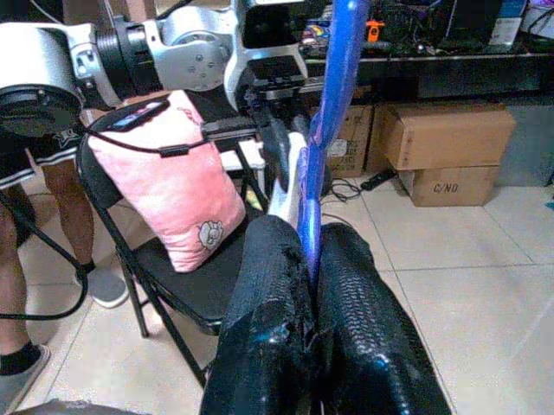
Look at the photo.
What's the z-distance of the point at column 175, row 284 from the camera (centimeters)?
Roughly 82.6 cm from the viewpoint.
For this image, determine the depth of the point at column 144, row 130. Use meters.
I'd estimate 0.778 m.
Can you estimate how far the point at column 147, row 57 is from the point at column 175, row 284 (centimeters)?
It's about 64.0 cm.
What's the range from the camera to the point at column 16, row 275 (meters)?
It's roughly 0.988 m from the lens.
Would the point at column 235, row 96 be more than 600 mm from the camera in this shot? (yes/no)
no
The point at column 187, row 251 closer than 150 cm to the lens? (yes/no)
yes
